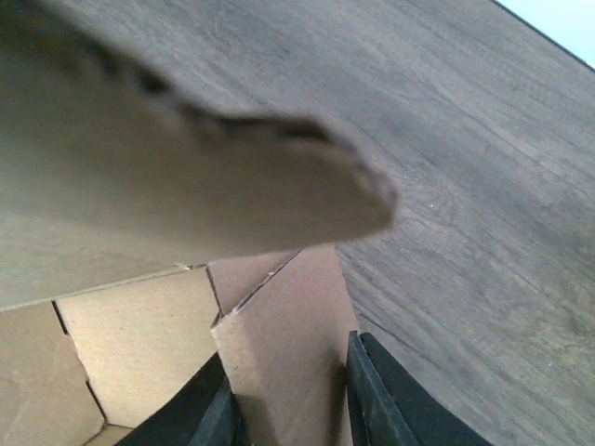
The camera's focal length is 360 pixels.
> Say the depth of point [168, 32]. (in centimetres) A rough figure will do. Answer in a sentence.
In camera coordinates, point [168, 32] has a depth of 31 cm.
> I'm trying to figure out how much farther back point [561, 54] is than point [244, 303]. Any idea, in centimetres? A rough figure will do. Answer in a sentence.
Seen from the camera, point [561, 54] lies further off than point [244, 303] by about 35 cm.
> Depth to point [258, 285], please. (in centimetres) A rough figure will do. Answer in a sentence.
The range from the camera to point [258, 285] is 8 cm.
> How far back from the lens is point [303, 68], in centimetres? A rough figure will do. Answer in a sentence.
In this image, the depth of point [303, 68] is roughly 33 cm.
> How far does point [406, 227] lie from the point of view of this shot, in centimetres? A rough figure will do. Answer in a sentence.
The distance between the lens and point [406, 227] is 31 cm.
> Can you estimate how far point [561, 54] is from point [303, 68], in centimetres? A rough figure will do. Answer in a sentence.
Between point [303, 68] and point [561, 54], the distance is 32 cm.
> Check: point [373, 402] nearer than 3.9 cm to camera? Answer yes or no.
No.
